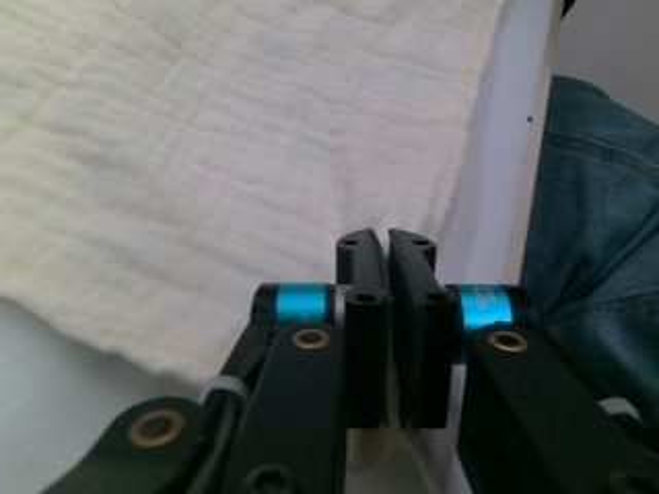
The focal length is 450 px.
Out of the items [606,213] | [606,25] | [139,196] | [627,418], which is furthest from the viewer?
[606,25]

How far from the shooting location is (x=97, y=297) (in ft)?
0.329

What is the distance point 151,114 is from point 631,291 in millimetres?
260

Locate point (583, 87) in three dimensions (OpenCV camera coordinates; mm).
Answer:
(178, -112, 308)

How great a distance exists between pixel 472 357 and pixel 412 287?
1.7 cm

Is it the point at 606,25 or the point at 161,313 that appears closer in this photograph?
the point at 161,313

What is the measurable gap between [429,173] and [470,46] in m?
0.081

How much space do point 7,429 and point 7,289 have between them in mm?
35

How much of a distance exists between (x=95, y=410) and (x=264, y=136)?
0.094 meters

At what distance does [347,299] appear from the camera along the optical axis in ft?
0.260

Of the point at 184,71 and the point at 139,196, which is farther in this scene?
the point at 184,71

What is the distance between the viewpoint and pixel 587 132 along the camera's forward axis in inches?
11.01

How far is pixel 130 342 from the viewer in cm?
9.4

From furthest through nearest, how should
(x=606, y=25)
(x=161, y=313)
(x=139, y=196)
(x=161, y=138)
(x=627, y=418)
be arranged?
(x=606, y=25)
(x=161, y=138)
(x=139, y=196)
(x=161, y=313)
(x=627, y=418)

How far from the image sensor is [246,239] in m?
0.119

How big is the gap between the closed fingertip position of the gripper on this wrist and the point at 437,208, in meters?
0.043

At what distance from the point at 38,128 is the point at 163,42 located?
5.6cm

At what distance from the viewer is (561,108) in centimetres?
28.8

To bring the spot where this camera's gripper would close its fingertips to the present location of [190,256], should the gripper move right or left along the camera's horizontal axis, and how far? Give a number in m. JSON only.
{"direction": "left", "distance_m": 0.046}

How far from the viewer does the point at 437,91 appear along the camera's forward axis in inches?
6.94

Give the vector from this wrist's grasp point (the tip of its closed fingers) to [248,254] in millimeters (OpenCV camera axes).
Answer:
(-33, -6, 3)

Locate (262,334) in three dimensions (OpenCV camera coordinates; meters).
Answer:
(-0.012, 0.016, 0.082)

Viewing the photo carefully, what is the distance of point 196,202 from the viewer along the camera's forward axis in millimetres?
123

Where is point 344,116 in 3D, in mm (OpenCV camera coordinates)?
(6, -48, 164)

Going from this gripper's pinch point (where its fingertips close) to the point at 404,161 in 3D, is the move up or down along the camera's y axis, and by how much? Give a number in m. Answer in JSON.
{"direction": "up", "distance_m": 0.037}

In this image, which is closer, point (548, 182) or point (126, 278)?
point (126, 278)

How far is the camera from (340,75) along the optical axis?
174 mm
